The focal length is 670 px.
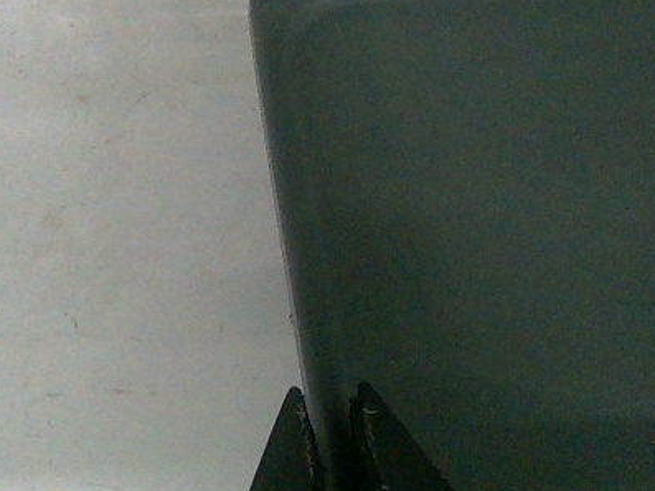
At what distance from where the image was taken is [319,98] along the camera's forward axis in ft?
0.48

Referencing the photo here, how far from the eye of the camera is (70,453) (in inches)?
5.91

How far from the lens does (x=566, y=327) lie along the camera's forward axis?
12.2cm

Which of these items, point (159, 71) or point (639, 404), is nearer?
point (639, 404)

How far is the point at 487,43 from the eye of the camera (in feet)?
0.54

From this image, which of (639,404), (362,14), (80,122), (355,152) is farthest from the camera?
(80,122)

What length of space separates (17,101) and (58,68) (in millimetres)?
21

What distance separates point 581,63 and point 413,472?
0.407 feet

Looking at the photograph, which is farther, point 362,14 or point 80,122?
point 80,122

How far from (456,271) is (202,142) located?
12.0cm

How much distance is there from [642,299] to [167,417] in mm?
107

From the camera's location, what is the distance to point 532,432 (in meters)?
0.11

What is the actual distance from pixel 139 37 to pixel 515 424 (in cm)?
20.2

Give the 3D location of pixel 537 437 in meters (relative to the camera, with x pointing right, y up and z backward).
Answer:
(0.033, -0.031, -0.109)

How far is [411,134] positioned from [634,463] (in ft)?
0.25

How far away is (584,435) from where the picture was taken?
110mm

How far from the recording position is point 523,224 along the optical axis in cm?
13.4

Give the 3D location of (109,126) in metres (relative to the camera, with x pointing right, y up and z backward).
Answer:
(-0.073, 0.040, -0.217)

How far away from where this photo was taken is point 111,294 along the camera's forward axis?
17.8 centimetres

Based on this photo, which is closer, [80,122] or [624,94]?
[624,94]

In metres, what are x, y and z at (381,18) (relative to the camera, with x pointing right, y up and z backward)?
(0.013, 0.054, -0.162)

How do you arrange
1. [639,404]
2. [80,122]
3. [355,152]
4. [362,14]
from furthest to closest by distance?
[80,122] → [362,14] → [355,152] → [639,404]

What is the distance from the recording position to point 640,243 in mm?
135
